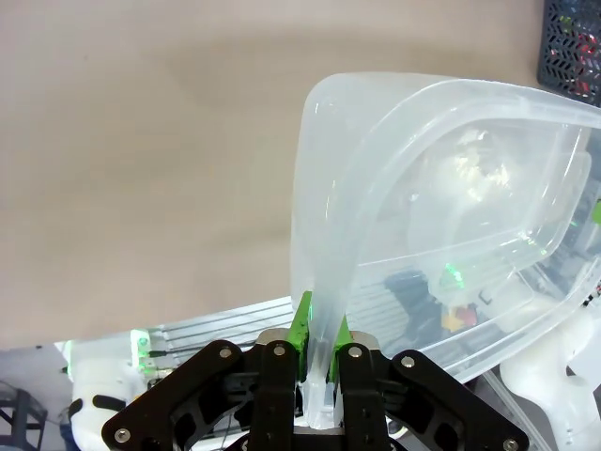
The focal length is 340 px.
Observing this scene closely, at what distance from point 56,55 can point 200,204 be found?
0.213 meters

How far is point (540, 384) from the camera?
489 millimetres

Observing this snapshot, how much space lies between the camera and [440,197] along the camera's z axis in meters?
0.219

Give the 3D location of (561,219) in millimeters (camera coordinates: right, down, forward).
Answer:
(247, -11, 256)

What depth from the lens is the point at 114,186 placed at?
30.3 centimetres

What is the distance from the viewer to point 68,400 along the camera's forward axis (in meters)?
1.676

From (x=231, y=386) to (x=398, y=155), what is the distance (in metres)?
0.087

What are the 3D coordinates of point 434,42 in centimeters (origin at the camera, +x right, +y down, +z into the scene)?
(15.2, -21.3, 32.6)

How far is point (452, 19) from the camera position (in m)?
0.314

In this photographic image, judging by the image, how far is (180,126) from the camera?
0.296m

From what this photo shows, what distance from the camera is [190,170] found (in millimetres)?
324

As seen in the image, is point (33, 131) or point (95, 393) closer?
point (33, 131)

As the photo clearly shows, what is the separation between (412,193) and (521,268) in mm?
154

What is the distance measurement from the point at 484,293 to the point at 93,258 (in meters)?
0.396

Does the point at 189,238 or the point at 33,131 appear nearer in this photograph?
the point at 33,131

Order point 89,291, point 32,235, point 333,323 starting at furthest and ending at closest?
1. point 89,291
2. point 32,235
3. point 333,323

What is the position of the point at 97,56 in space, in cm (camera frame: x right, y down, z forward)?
(-17.7, -15.1, 23.2)

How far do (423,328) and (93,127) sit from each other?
0.330m

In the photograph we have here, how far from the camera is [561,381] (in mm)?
490

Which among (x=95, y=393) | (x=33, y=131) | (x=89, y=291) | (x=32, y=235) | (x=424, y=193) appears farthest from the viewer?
(x=95, y=393)

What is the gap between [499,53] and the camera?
0.357 metres

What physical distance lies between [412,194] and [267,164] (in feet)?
0.589

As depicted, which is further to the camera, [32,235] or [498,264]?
[32,235]
